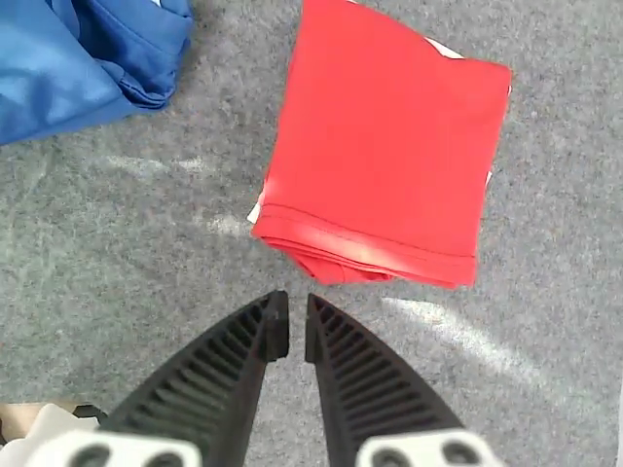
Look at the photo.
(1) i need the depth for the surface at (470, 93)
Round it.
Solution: ~28 centimeters
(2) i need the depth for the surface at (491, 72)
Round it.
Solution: ~28 centimeters
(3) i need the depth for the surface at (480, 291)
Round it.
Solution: ~36 centimeters
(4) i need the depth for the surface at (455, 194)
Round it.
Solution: ~28 centimeters
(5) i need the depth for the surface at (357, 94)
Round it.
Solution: ~26 centimeters
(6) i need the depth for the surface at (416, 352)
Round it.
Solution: ~34 centimeters
